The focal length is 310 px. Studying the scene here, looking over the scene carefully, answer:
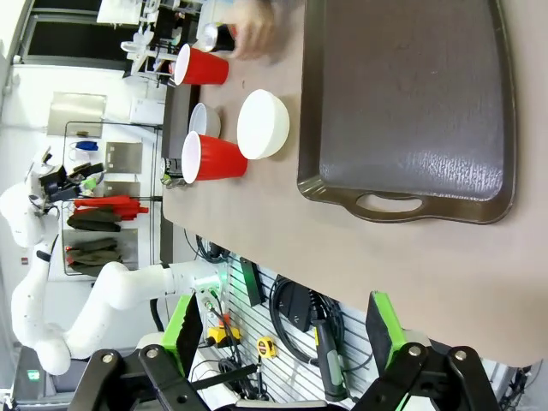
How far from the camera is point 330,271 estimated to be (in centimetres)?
41.8

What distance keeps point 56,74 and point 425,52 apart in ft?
13.655

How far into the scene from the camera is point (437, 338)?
0.924 ft

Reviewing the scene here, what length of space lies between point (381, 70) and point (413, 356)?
0.336 meters

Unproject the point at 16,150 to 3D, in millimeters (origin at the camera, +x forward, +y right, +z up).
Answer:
(2807, -3229, 766)

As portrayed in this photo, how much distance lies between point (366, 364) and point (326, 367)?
80 mm

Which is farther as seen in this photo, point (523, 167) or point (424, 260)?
point (424, 260)

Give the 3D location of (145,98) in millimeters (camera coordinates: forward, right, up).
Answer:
(3653, -1753, 1493)

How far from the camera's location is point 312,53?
1.346 feet

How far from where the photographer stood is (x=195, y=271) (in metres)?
1.012

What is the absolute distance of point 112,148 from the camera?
141.61 inches

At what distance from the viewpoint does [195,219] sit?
839 mm

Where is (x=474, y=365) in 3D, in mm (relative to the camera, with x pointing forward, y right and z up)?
(76, 62, -48)

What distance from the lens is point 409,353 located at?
3.47 inches

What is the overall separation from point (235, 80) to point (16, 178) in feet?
12.757

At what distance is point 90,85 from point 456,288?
4202 mm

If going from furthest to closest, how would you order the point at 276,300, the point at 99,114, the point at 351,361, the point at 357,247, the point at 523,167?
the point at 99,114
the point at 276,300
the point at 351,361
the point at 357,247
the point at 523,167

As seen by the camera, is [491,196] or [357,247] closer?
[491,196]

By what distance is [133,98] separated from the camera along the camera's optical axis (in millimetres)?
3557

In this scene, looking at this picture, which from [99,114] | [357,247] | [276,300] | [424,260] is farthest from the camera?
[99,114]

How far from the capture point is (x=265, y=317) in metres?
0.824

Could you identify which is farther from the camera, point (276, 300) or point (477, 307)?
point (276, 300)

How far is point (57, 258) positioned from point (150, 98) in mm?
2527
